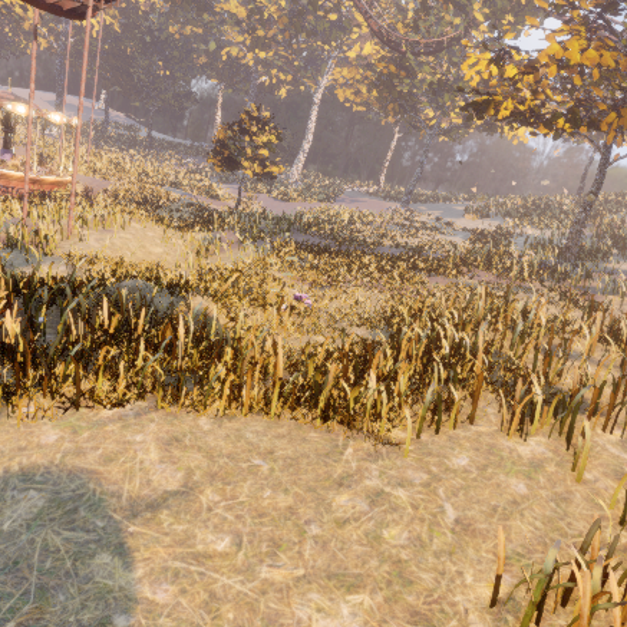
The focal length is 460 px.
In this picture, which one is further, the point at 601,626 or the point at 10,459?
the point at 10,459

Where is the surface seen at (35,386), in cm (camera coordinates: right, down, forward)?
(-490, 129, 770)

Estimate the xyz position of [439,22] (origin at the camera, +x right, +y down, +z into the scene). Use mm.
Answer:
(10491, -24502, 40486)

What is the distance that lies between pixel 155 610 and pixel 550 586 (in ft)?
13.5

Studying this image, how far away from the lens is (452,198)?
53.0 m

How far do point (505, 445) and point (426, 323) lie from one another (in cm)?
601

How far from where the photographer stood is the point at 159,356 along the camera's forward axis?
8869 millimetres

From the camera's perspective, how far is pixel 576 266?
886 inches

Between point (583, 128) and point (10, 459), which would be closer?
point (10, 459)

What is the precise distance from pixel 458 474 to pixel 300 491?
2550mm

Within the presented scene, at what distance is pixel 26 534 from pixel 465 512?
5.60 metres

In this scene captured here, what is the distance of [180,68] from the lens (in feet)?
223

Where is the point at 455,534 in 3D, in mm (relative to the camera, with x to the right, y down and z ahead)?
(1826, 2882, 6011)

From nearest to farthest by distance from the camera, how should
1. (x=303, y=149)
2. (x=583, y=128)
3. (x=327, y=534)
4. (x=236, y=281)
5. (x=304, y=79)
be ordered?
(x=327, y=534) → (x=236, y=281) → (x=583, y=128) → (x=303, y=149) → (x=304, y=79)

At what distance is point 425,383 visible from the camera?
10138mm

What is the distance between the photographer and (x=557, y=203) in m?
44.0

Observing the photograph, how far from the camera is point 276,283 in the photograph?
16.5 metres

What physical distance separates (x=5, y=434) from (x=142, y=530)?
2.85m

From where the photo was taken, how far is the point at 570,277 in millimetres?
21823

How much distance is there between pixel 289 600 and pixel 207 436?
10.8 ft

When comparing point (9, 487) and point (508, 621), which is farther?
point (9, 487)

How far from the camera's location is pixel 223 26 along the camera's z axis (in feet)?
182

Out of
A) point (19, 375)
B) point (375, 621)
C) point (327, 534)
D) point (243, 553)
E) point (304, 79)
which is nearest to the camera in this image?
point (375, 621)
